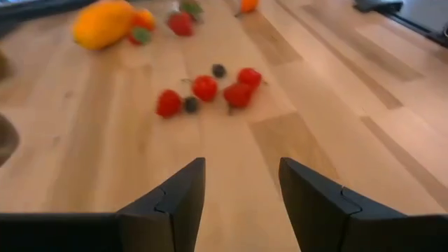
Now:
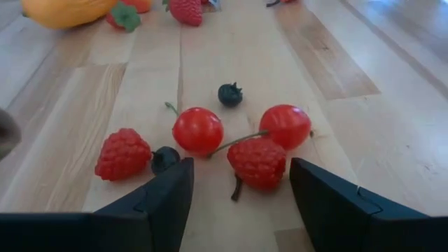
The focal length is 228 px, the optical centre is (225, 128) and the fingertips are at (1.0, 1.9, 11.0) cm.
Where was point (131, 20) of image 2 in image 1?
[145, 37]
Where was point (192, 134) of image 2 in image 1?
[202, 88]
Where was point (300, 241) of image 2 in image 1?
[262, 125]
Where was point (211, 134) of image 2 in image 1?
[211, 87]
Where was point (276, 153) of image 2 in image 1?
[245, 87]
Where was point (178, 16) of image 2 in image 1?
[176, 30]
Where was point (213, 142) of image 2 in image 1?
[214, 91]
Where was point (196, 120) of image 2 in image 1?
[204, 81]
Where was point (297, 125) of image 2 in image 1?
[254, 75]
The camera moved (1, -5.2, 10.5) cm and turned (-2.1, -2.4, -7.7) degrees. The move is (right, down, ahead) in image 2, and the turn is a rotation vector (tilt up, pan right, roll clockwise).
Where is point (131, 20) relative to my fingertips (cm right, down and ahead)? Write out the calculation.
In image 1: (145, 37)
Lens distortion: small
Without the rotation = (145, 37) rotated by (2.1, 2.4, 7.7) degrees = (168, 19)
Shift in x = 168 - 131 = 37 px
Pixels from centre = 168 - 225 = -57 px
Depth = (focal length · move right - pixels from centre · move ahead) / shift = (228 · 1 - (-57) · 10.5) / 37 = (228 - (-598.5)) / 37 = 826.5 / 37 = 22.3 cm
Right of the camera ≈ -9.3 cm
Down from the camera ≈ -10.7 cm
Offset = (right, down, depth) - fingertips = (-9.3, -10.7, 22.3) - (1.0, 1.9, 11.0) = (-10.3, -12.6, 11.3) cm
Would the fingertips close on that exact spot? no
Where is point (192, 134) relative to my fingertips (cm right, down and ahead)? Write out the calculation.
In image 1: (202, 88)
Lens distortion: small
Without the rotation = (202, 88) rotated by (2.1, 2.4, 7.7) degrees = (218, 77)
Shift in y = 77 - 134 = -57 px
Pixels from centre = 77 - 128 = -51 px
Depth = (focal length · move down - pixels from centre · move ahead) / shift = (228 · (-5.2) - (-51) · 10.5) / (-57) = (-1185.6 - (-535.5)) / (-57) = -650.1 / (-57) = 11.4 cm
Right of the camera = (x - centre x) · depth / focal length = (192 - 225) · 11.4 / 228 = -1.6 cm
Down from the camera = (y - centre y) · depth / focal length = (134 - 128) · 11.4 / 228 = 0.3 cm
Offset = (right, down, depth) - fingertips = (-1.6, 0.3, 11.4) - (1.0, 1.9, 11.0) = (-2.6, -1.6, 0.4) cm
Would the fingertips close on that exact spot? maybe
